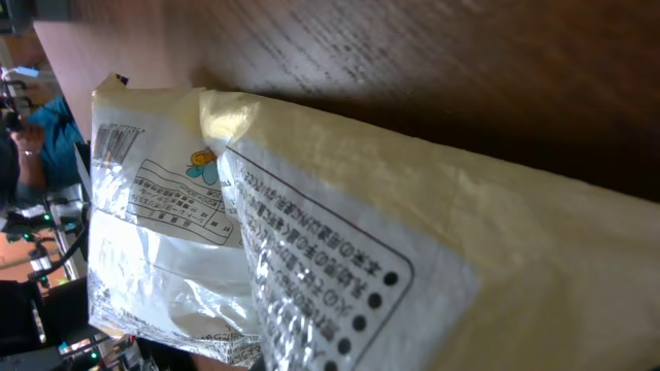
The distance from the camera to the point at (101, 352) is 0.347 m.
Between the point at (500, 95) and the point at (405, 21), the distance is 0.028 m.
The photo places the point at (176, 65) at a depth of 0.180 m.
